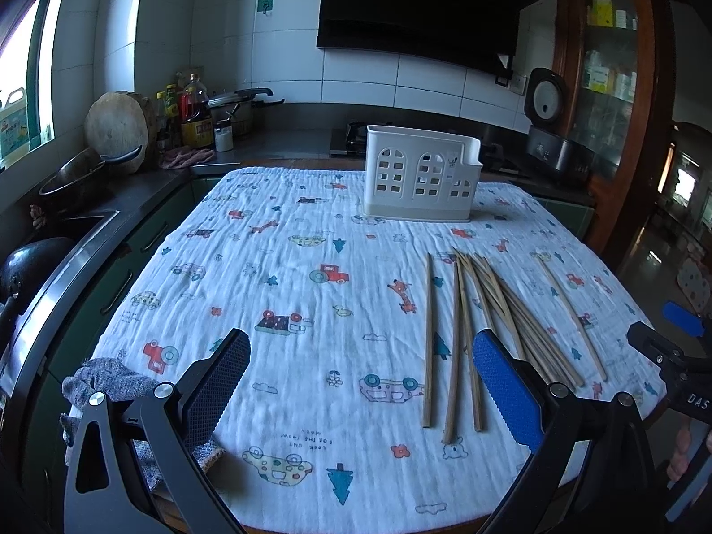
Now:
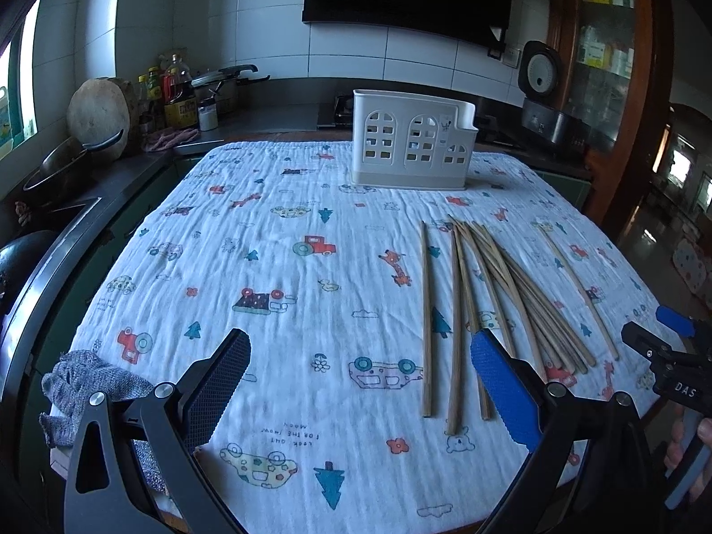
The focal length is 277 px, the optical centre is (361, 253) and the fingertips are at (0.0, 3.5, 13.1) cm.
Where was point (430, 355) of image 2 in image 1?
[430, 374]
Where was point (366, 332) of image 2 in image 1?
[375, 352]
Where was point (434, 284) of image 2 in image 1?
[436, 312]
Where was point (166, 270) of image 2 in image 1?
[190, 289]
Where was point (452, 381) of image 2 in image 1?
[449, 397]
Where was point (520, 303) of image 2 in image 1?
[514, 329]
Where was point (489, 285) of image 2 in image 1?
[487, 313]
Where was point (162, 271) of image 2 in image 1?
[186, 290]
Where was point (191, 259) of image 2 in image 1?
[214, 281]
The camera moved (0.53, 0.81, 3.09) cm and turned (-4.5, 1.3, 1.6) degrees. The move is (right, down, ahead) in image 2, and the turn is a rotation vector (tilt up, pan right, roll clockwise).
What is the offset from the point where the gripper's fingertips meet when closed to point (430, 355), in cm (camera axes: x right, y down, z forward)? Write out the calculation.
Same point in image 1: (430, 374)
Lens distortion: small
Without the rotation = (430, 374) rotated by (4.5, -1.3, -1.6) degrees = (424, 347)
Parallax in y = 347 - 355 = -8 px, too small to triangulate
Depth ≈ 19.8 cm
Right of the camera ≈ 5.3 cm
Down from the camera ≈ 7.8 cm
From the fingertips = (right, down, depth) - fingertips = (5.3, 7.8, 19.8) - (0.0, 3.5, 13.1) = (5.3, 4.3, 6.7) cm
If I closed now, would that point be between the fingertips? no
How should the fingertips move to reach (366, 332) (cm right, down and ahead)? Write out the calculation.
Same point in image 1: (375, 352)
Lens distortion: small
Without the rotation = (375, 352) rotated by (4.5, -1.3, -1.6) degrees = (371, 328)
Parallax in x = 371 - 366 = 5 px, too small to triangulate
Depth ≈ 21.7 cm
Right of the camera = (x - centre x) × depth / focal length = (366 - 361) × 21.7 / 277 = 0.4 cm
Down from the camera = (y - centre y) × depth / focal length = (332 - 253) × 21.7 / 277 = 6.2 cm
From the fingertips = (right, down, depth) - fingertips = (0.4, 6.2, 21.7) - (0.0, 3.5, 13.1) = (0.4, 2.7, 8.6) cm
If I closed now, would that point be between the fingertips? no
